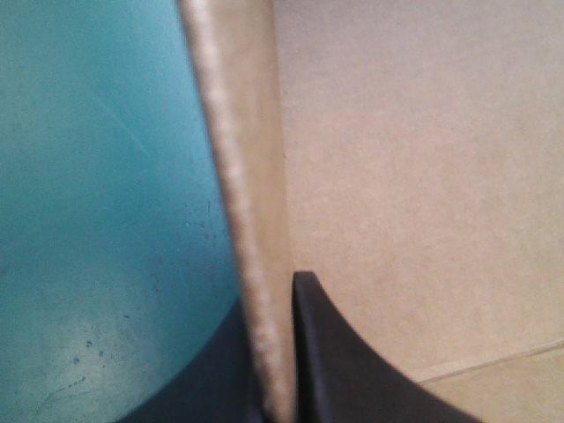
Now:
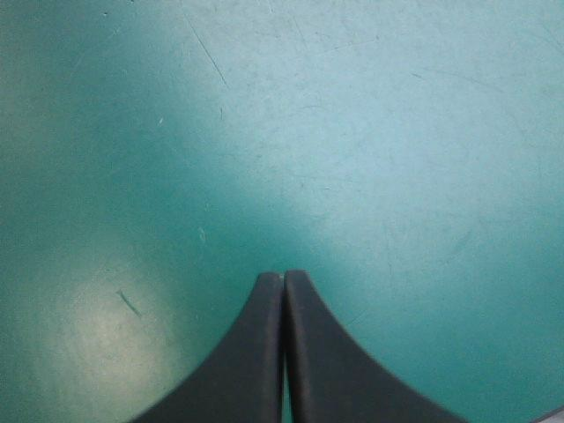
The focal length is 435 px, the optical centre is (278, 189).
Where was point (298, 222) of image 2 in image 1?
out of view
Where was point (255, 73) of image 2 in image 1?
out of view
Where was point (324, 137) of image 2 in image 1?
out of view
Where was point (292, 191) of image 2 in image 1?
out of view
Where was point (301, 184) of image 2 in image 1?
out of view
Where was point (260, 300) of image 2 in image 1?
on the gripper
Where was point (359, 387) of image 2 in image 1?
on the gripper
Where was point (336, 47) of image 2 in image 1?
out of view
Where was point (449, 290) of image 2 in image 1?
out of view
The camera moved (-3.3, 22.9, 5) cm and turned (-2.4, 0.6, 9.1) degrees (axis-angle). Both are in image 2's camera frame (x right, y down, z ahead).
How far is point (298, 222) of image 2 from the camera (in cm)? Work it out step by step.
Match in image 1: out of view, so can't triangulate
Estimated depth ≈ 23.5 cm
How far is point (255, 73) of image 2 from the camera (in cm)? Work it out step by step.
Match in image 1: out of view, so can't triangulate
Estimated depth ≈ 24.0 cm
